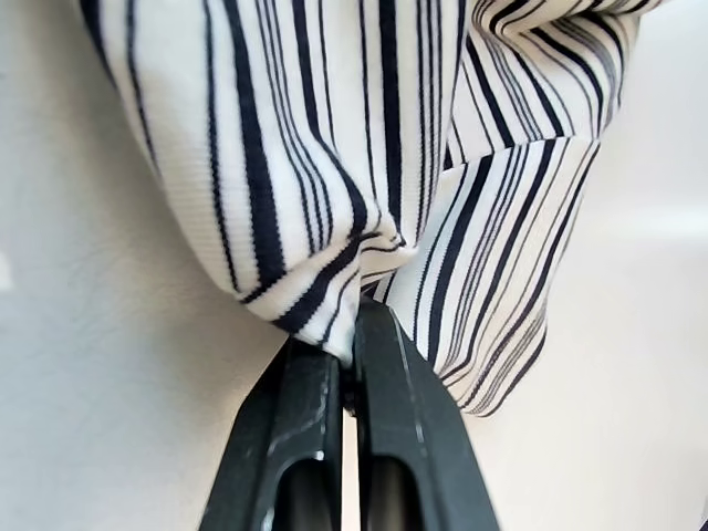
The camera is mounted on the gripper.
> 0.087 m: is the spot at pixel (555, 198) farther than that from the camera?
yes
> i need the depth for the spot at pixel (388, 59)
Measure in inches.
3.2 in
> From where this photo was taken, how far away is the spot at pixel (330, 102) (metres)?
0.077 m
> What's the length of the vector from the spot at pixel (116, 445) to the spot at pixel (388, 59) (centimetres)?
11.3 cm
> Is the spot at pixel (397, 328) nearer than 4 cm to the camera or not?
no
